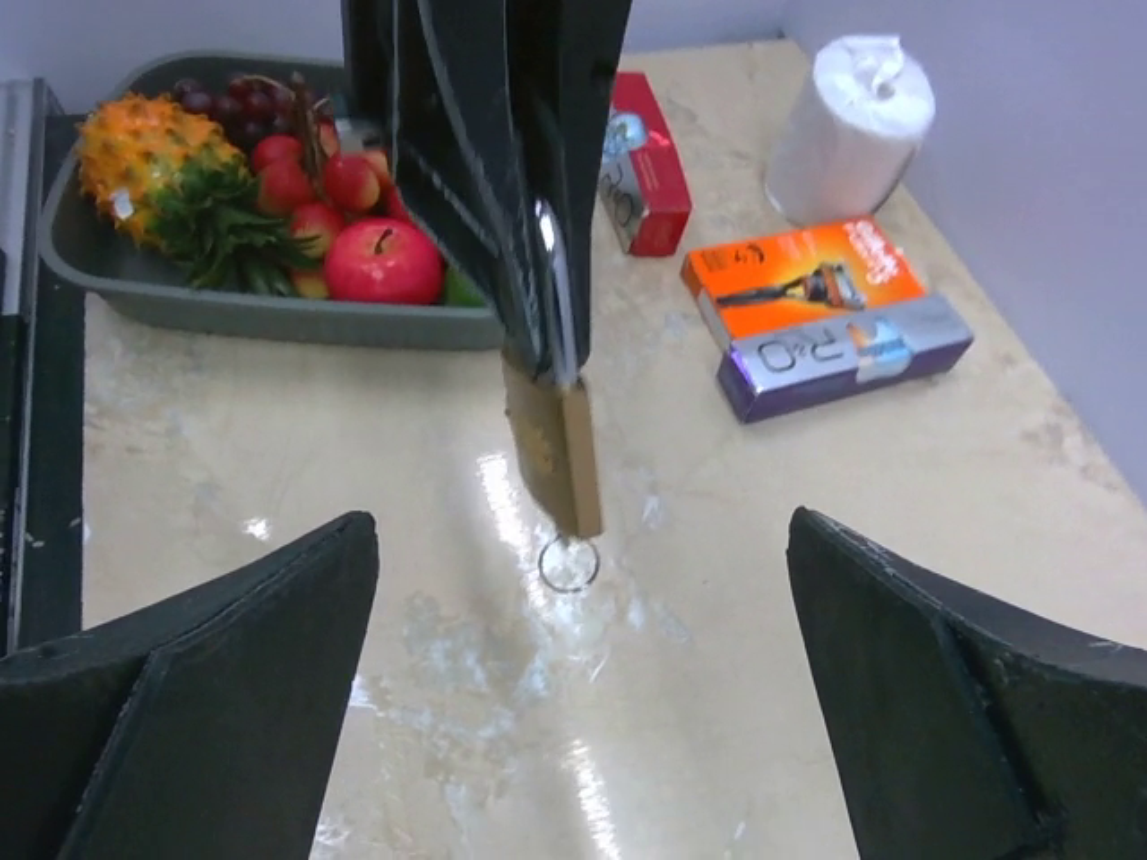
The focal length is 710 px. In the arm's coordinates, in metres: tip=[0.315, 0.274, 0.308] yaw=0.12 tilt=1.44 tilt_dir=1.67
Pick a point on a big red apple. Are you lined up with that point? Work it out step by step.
Big red apple: at (382, 262)
Spot straight below the gripper: (520, 746)
Gap right in the picture ≈ -0.109 m
Gap up in the picture ≈ 0.282 m
Picture right, in the arm's axes = (cos(yaw), sin(yaw)) = (cos(0.12), sin(0.12)) = (0.993, 0.120)
Picture up, in the arm's axes = (-sin(yaw), cos(yaw)) = (-0.120, 0.993)
Move = gap right × picture right + gap up × picture up = -0.109 × (0.993, 0.120) + 0.282 × (-0.120, 0.993) = (-0.142, 0.267) m
New position = tip + move = (0.315, 0.274) + (-0.142, 0.267) = (0.173, 0.541) m
Length of the move = √((-0.142)² + 0.267²) = 0.302 m
Lined up (within 0.02 m)? 0.302 ≥ 0.02, so no
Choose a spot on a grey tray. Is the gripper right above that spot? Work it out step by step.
Grey tray: at (233, 314)
Spot straight below the gripper: (520, 746)
Gap right in the picture ≈ -0.203 m
Gap up in the picture ≈ 0.251 m
Picture right, in the arm's axes = (cos(yaw), sin(yaw)) = (cos(0.12), sin(0.12)) = (0.993, 0.120)
Picture up, in the arm's axes = (-sin(yaw), cos(yaw)) = (-0.120, 0.993)
Move = gap right × picture right + gap up × picture up = -0.203 × (0.993, 0.120) + 0.251 × (-0.120, 0.993) = (-0.232, 0.225) m
New position = tip + move = (0.315, 0.274) + (-0.232, 0.225) = (0.083, 0.499) m
Length of the move = √((-0.232)² + 0.225²) = 0.323 m
Lined up (within 0.02 m)? 0.323 ≥ 0.02, so no
